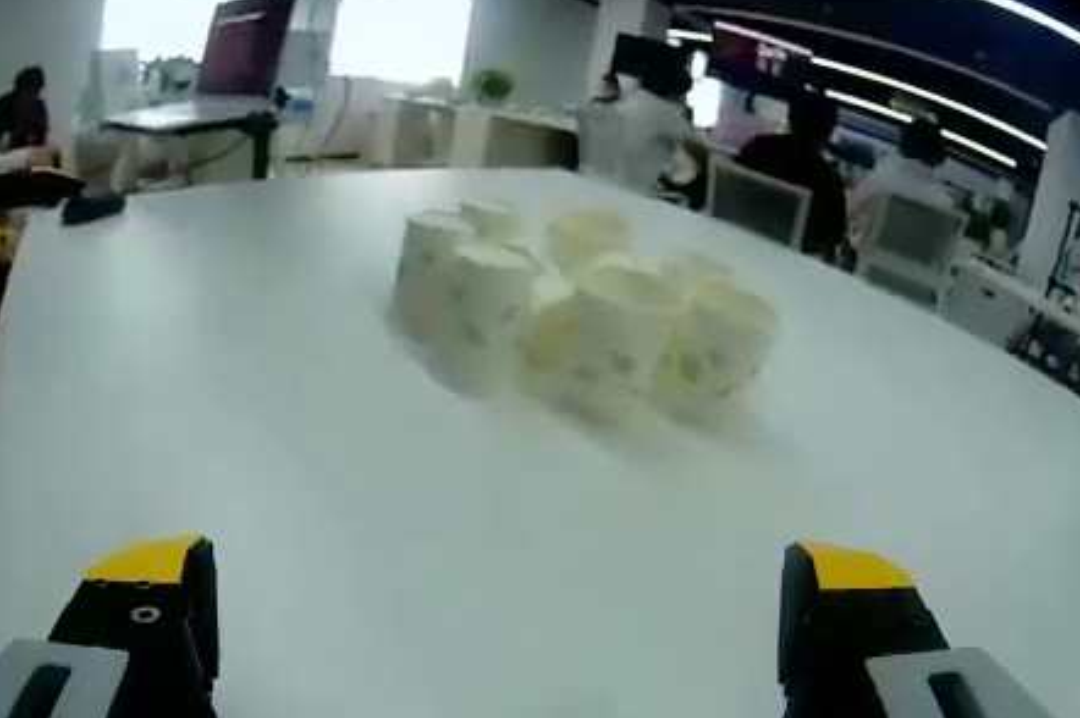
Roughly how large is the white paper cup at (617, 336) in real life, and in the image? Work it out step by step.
Physical size ≈ 9.8 cm
Edge pixels: (597, 418), (634, 268)
Size in pixels = √((634 - 597)² + (418 - 268)²) = 154 px
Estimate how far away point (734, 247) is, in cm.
81.8
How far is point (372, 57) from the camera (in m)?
4.346
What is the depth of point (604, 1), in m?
5.787
